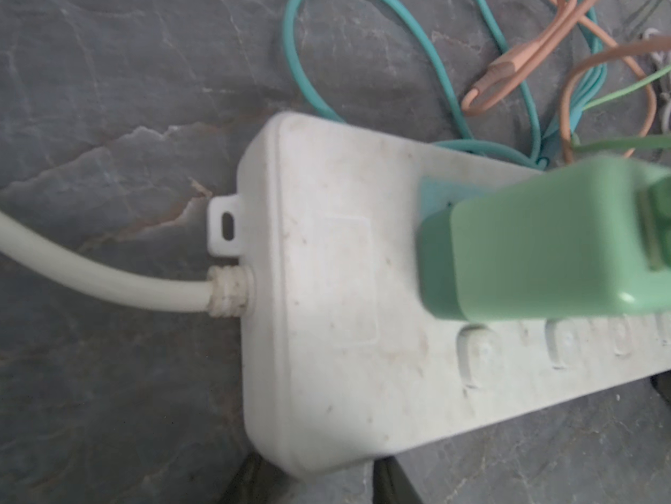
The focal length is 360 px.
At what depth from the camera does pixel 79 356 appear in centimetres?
8.0

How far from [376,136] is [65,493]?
0.348 ft

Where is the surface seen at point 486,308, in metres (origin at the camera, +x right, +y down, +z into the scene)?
(0.034, 0.012, 0.081)

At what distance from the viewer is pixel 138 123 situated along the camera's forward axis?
9.6cm

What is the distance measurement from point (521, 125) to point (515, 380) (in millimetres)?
134

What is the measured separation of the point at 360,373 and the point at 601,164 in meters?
0.059

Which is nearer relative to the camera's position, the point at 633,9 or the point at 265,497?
the point at 265,497

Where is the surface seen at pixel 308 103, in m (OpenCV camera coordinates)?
(-0.010, -0.048, 0.126)

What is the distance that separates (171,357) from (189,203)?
1.54 inches

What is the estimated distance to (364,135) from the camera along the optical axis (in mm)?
94

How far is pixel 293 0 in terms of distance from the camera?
0.410ft

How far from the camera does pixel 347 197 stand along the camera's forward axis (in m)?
0.088

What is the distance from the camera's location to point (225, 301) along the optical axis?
0.269 feet

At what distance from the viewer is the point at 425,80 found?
0.524ft

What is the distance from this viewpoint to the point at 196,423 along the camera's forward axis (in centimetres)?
9.0

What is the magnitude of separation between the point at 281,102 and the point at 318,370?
0.275 feet

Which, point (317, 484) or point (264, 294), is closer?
point (264, 294)

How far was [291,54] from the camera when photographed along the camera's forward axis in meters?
0.119

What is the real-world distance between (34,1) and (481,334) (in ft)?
0.463

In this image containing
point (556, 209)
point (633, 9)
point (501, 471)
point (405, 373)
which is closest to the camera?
point (556, 209)

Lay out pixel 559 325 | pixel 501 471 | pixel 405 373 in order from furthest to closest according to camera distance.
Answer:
1. pixel 501 471
2. pixel 559 325
3. pixel 405 373

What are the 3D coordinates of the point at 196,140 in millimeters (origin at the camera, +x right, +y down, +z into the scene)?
(-40, -30, 103)

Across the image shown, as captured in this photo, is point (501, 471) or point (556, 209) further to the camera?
point (501, 471)
